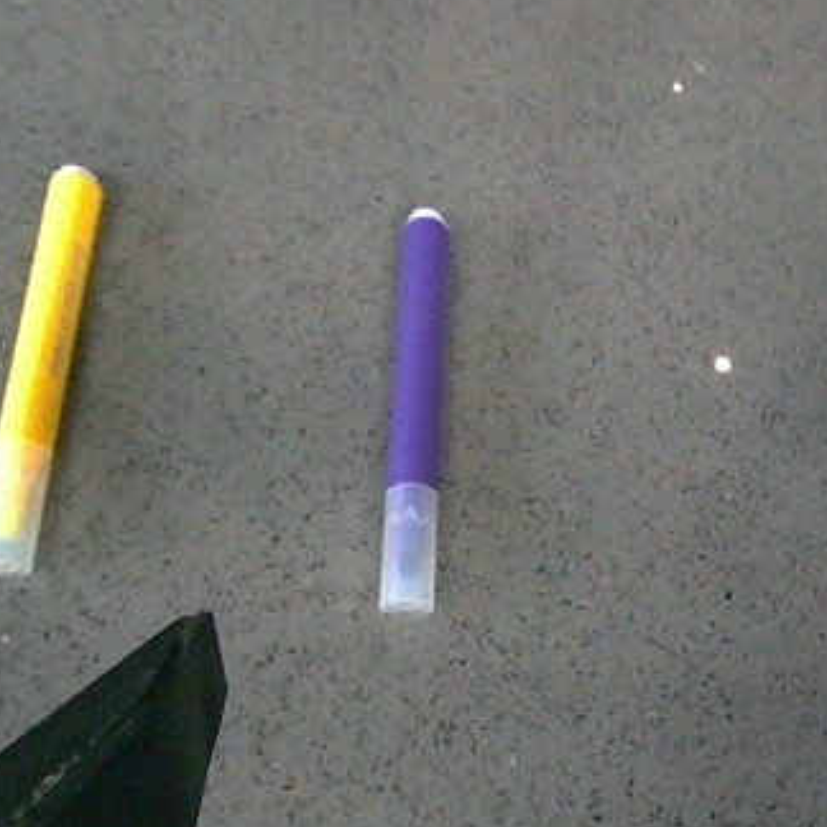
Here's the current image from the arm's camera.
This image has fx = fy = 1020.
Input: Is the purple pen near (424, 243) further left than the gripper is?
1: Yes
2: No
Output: 1
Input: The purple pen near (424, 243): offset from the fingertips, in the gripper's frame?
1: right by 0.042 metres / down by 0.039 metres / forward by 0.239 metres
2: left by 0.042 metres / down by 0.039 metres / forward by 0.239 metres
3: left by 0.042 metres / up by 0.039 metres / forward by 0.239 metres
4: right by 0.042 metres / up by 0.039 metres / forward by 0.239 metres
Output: 2
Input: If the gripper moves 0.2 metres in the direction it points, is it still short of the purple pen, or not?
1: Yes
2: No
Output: 1
